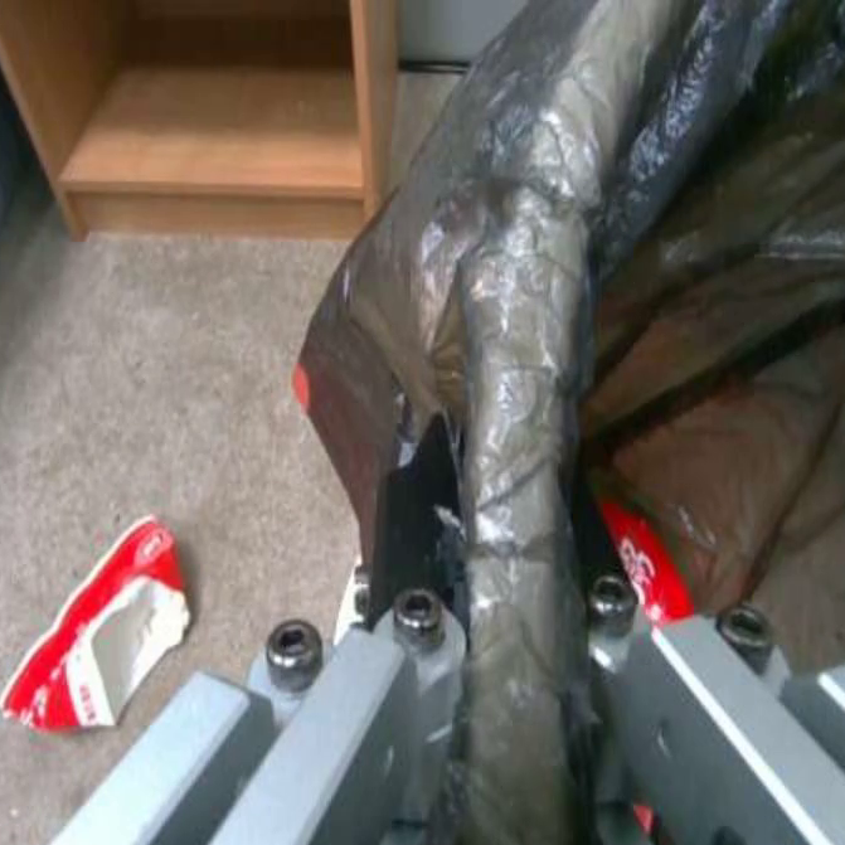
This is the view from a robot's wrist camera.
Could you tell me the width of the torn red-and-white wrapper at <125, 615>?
Looks like 8.7cm.
